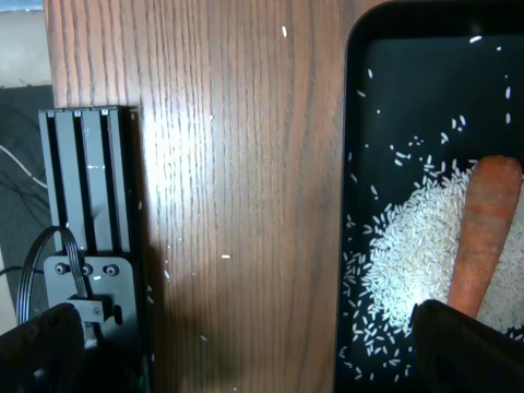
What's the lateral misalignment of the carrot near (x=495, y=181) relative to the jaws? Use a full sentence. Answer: I need to move sideways to line up with the carrot near (x=495, y=181), and the move is 0.151 m right.
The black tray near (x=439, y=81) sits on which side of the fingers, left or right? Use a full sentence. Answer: The lateral correction needed for the black tray near (x=439, y=81) is to the right.
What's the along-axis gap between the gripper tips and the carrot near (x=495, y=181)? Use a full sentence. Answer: In the gripper's forward direction, the gap from the tips to the carrot near (x=495, y=181) measures 0.123 m.
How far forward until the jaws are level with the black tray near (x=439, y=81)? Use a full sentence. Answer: The approach depth from the fingertips to the black tray near (x=439, y=81) is about 0.165 m.
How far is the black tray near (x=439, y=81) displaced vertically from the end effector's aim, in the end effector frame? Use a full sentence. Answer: For the arm to point straight at the black tray near (x=439, y=81), its up/down shift in the gripper's own frame is 0.040 m up.
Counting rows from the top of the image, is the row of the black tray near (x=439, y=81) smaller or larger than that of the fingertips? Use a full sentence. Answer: The row number is smaller for the black tray near (x=439, y=81).
